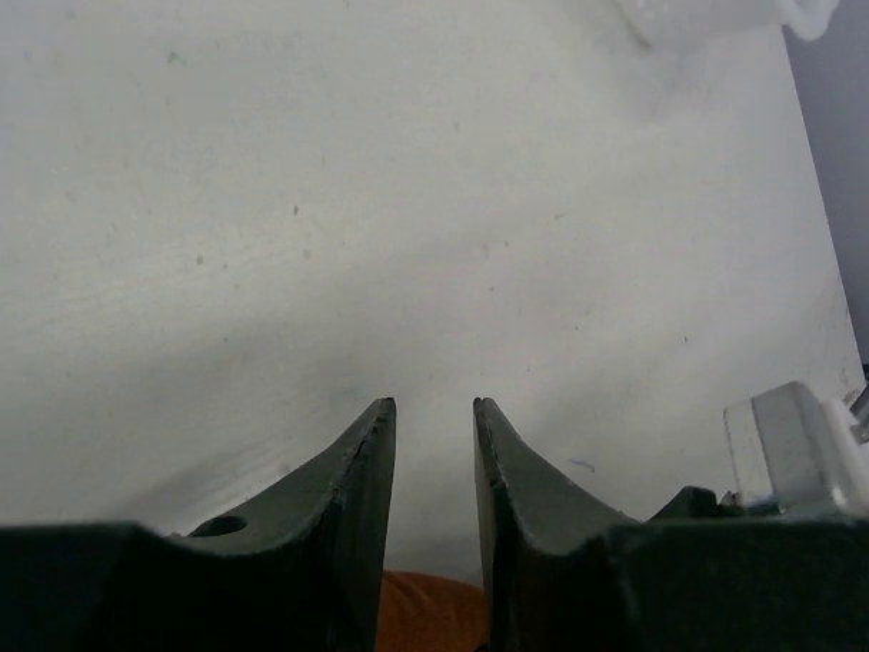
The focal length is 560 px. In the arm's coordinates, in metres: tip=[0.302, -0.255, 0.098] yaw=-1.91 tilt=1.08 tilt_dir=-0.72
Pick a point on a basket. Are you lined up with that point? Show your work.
Basket: at (675, 5)
Where the gripper would land if lowered vertically: (307, 397)
Error right in the image ≈ 0.214 m
Error up in the image ≈ 0.244 m
Image right, in the arm's axes = (cos(yaw), sin(yaw)) = (cos(-1.91), sin(-1.91)) = (-0.333, -0.943)
Image up, in the arm's axes = (-sin(yaw), cos(yaw)) = (0.943, -0.333)
Move = error right × image right + error up × image up = 0.214 × (-0.333, -0.943) + 0.244 × (0.943, -0.333) = (0.159, -0.283) m
Goal = tip + move = (0.302, -0.255) + (0.159, -0.283) = (0.461, -0.538) m
Distance to move = √(0.159² + (-0.283)²) = 0.325 m
Lined up (within 0.02 m)? 0.325 ≥ 0.02, so no
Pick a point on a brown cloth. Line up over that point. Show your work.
Brown cloth: at (426, 612)
Where the gripper would land if lowered vertically: (307, 397)
Error right in the image ≈ 0.040 m
Error up in the image ≈ -0.082 m
Image right, in the arm's axes = (cos(yaw), sin(yaw)) = (cos(-1.91), sin(-1.91)) = (-0.333, -0.943)
Image up, in the arm's axes = (-sin(yaw), cos(yaw)) = (0.943, -0.333)
Move = error right × image right + error up × image up = 0.040 × (-0.333, -0.943) + (-0.082) × (0.943, -0.333) = (-0.091, -0.010) m
Goal = tip + move = (0.302, -0.255) + (-0.091, -0.010) = (0.211, -0.265) m
Distance to move = √((-0.091)² + (-0.010)²) = 0.092 m
Lined up to begin with (within 0.02 m)? 0.092 ≥ 0.02, so no
